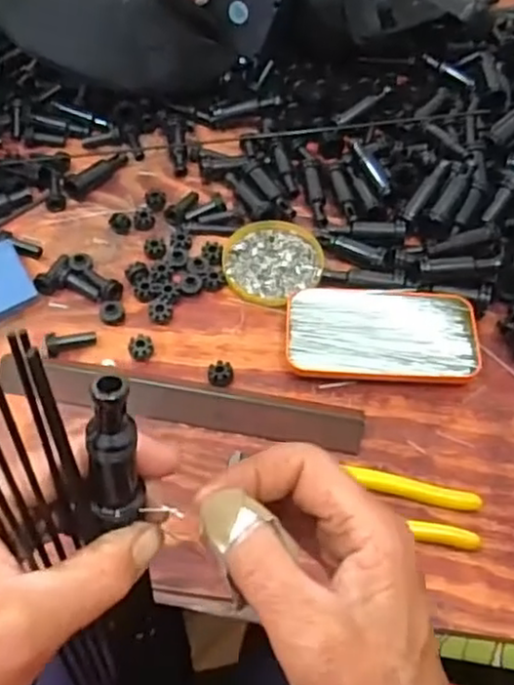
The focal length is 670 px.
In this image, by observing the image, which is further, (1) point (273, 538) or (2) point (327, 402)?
(2) point (327, 402)

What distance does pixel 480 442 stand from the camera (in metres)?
0.488

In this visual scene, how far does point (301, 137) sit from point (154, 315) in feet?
0.795

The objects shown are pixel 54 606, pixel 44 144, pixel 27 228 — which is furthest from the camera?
pixel 44 144

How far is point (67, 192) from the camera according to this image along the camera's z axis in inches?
23.99

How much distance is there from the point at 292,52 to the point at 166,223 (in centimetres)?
27.7

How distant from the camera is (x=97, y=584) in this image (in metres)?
0.246

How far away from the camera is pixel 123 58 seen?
62.7 cm

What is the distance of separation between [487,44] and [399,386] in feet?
1.442

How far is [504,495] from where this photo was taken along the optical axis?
474mm

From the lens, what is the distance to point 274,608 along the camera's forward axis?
23.5 centimetres

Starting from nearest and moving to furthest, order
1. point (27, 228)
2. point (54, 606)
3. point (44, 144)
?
point (54, 606)
point (27, 228)
point (44, 144)

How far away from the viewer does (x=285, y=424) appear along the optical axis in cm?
49.0

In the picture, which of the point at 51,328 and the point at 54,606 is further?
the point at 51,328

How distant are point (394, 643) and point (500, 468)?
0.272 m

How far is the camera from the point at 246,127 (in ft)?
2.218

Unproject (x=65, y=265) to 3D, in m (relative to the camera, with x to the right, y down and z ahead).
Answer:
(-0.159, -0.064, 0.555)

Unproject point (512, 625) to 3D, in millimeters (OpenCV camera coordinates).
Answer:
(155, 171, 421)

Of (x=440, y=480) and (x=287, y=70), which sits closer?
(x=440, y=480)

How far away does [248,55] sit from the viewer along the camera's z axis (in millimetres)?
669

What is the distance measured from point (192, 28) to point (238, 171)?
0.151 metres

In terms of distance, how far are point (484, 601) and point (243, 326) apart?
0.838 feet

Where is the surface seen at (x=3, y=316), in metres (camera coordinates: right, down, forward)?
(-0.203, -0.021, 0.537)
